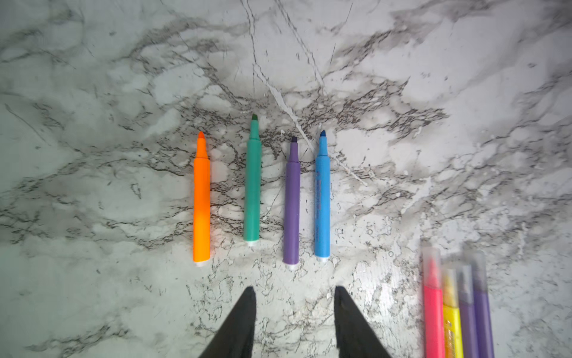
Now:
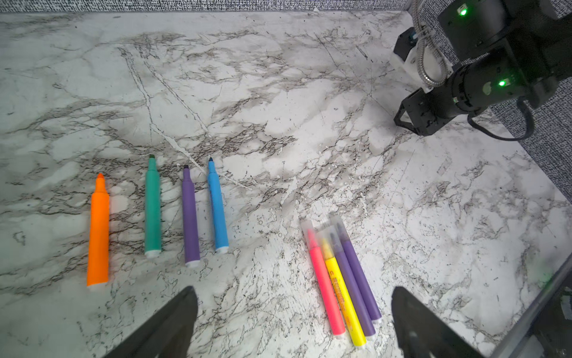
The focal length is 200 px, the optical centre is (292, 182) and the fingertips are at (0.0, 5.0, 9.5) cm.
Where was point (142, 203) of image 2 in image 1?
[241, 176]
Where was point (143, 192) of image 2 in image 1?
[243, 163]
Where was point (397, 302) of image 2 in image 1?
out of view
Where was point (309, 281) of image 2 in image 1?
[414, 318]
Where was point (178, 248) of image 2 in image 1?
[275, 239]
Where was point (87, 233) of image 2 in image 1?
[191, 200]
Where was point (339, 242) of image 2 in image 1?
[470, 291]
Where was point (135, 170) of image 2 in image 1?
[235, 131]
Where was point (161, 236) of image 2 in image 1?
[259, 222]
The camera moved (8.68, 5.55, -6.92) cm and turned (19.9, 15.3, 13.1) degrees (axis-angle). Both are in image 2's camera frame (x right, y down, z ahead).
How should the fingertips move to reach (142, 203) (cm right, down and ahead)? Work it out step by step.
Same point in image 1: (241, 176)
Lens distortion: small
Corrected for the turn = (241, 176) rotated by (-19.9, -15.3, -13.1) degrees = (181, 273)
Parallax in y = 273 - 203 = 70 px
Pixels from centre = 273 - 182 = 91 px
Depth = (focal length * move down - pixels from centre * move ahead) / parallax = (200 * 5.55 - 91 * (-6.92)) / 70 = (1110 - (-629.72)) / 70 = 1739.72 / 70 = 24.9 cm
Right of the camera ≈ -18.8 cm
Down from the camera ≈ 2.5 cm
From the fingertips = (right, down, depth) - fingertips = (-18.8, 2.5, 24.9) - (0.0, 5.0, 9.5) = (-18.8, -2.5, 15.4) cm
If I closed now, would that point be between the fingertips? no
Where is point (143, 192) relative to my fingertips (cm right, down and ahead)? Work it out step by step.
Same point in image 1: (243, 163)
Lens distortion: small
Corrected for the turn = (243, 163) rotated by (-19.9, -15.3, -13.1) degrees = (182, 256)
Parallax in y = 256 - 192 = 64 px
Pixels from centre = 256 - 182 = 74 px
Depth = (focal length * move down - pixels from centre * move ahead) / parallax = (200 * 5.55 - 74 * (-6.92)) / 64 = (1110 - (-512.08)) / 64 = 1622.08 / 64 = 25.3 cm
Right of the camera = (x - centre x) * depth / focal length = (143 - 292) * 25.3 / 200 = -18.8 cm
Down from the camera = (y - centre y) * depth / focal length = (192 - 182) * 25.3 / 200 = 1.3 cm
From the fingertips = (right, down, depth) - fingertips = (-18.8, 1.3, 25.3) - (0.0, 5.0, 9.5) = (-18.8, -3.7, 15.8) cm
If I closed now, would that point be between the fingertips? no
